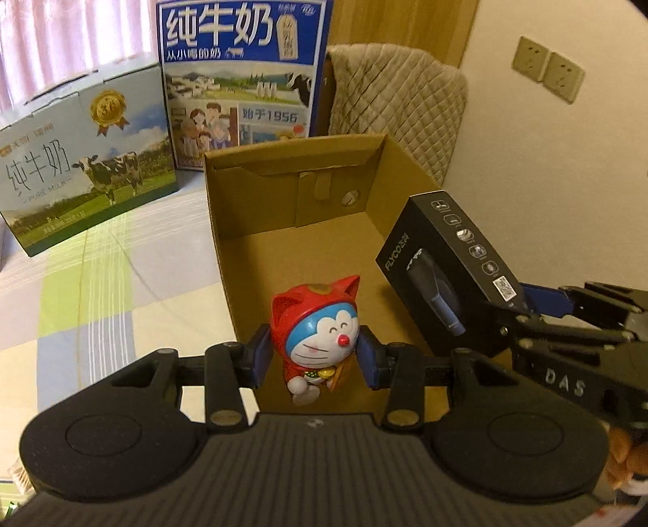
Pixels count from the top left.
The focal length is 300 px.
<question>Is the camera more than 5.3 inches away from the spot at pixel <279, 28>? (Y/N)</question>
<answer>Y.</answer>
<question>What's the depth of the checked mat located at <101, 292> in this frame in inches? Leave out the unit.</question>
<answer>11.7</answer>
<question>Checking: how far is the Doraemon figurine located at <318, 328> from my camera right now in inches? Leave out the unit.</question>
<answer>5.1</answer>
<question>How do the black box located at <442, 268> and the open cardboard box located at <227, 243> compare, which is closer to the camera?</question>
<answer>black box</answer>
